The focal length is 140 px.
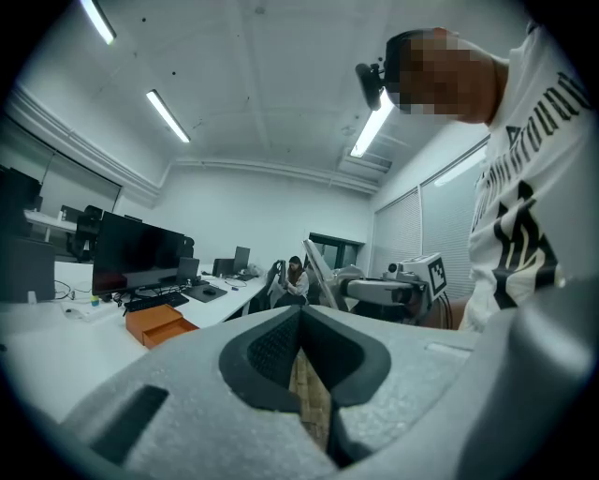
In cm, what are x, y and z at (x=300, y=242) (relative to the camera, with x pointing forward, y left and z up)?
(281.4, -0.9, -9.5)

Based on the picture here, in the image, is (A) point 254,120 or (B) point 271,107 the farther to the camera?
(A) point 254,120

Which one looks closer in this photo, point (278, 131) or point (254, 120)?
point (254, 120)

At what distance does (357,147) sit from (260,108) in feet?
5.867

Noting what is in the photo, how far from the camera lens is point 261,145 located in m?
2.827

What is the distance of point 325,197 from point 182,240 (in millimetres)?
2695

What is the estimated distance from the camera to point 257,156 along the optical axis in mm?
3180

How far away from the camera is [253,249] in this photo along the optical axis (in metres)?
2.768

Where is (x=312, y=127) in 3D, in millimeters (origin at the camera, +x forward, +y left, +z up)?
(2249, -217, 2044)

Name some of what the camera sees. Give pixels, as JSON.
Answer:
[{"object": "orange box", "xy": [161, 324]}]

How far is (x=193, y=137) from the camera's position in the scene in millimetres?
2489

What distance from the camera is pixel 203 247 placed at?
9.028ft

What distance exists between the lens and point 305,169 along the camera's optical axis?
2.567 meters

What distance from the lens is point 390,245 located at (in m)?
2.020

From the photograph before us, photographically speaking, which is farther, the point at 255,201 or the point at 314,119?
the point at 255,201

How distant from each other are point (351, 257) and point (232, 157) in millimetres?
3449

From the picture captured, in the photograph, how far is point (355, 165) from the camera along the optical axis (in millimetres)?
2455

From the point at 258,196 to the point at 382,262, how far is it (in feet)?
8.978
